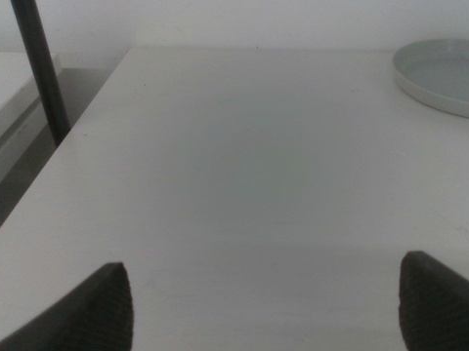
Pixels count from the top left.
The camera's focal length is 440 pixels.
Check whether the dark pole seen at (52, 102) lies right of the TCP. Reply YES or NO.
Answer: NO
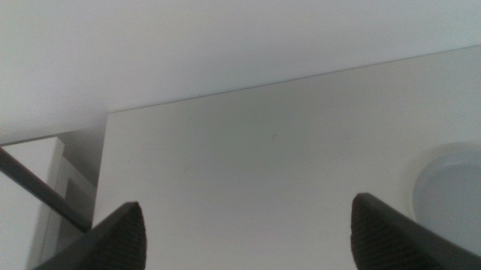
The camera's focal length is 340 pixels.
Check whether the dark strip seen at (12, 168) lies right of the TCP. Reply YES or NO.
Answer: NO
